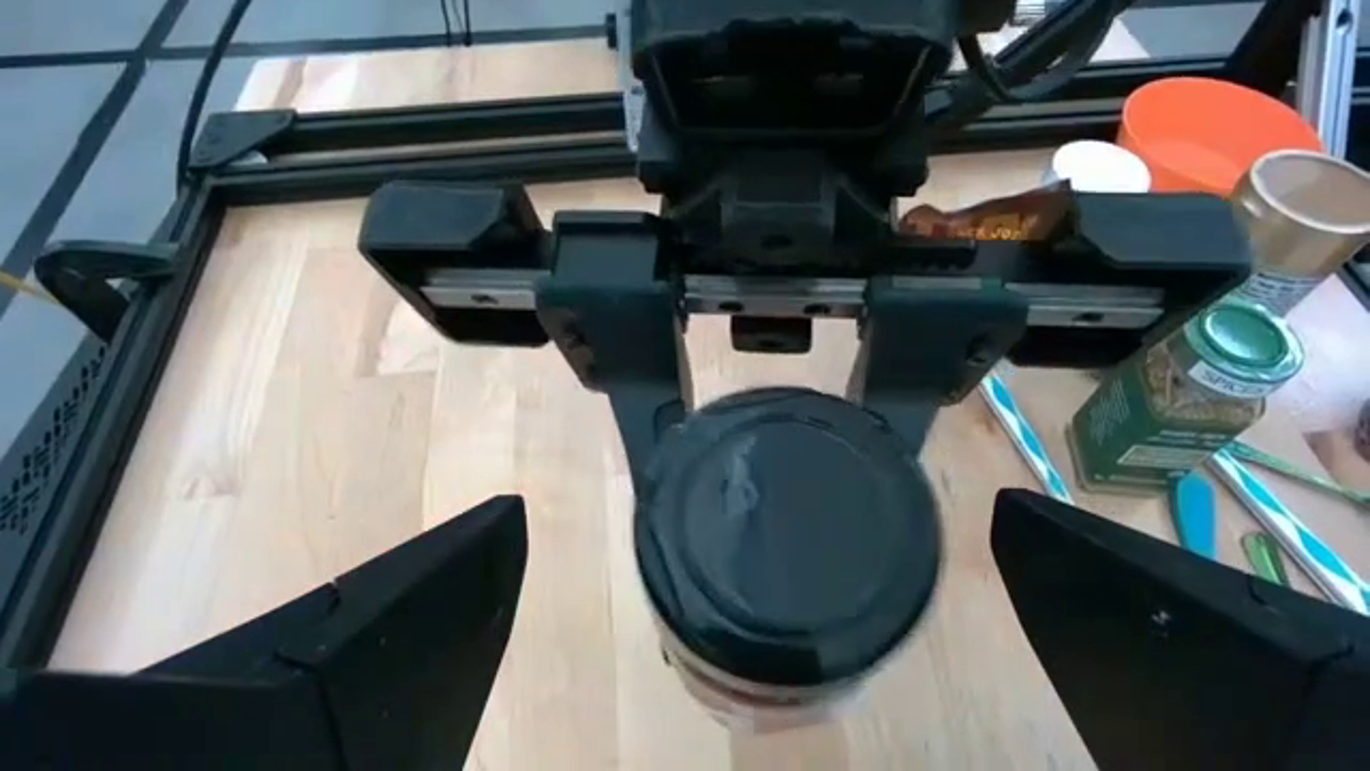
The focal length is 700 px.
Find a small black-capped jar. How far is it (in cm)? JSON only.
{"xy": [786, 538], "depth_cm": 9.3}
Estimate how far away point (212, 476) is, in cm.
35.7
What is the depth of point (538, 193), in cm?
47.5
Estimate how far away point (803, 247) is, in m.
0.143
